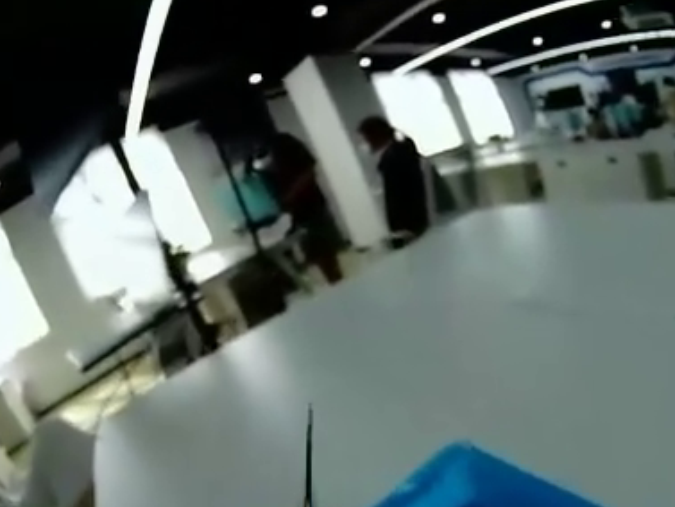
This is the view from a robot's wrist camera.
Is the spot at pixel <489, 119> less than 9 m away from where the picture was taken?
yes

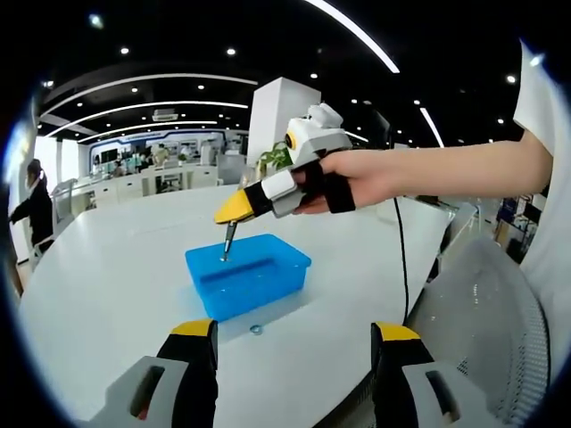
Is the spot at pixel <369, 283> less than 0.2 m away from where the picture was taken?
no

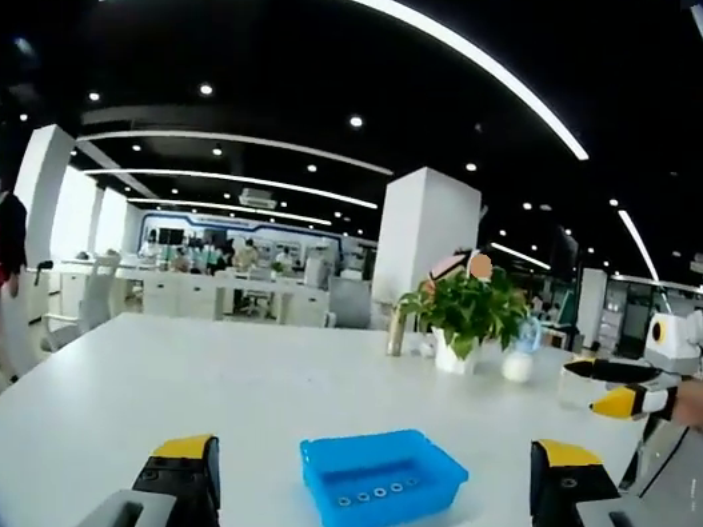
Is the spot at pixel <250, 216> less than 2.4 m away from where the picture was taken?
no

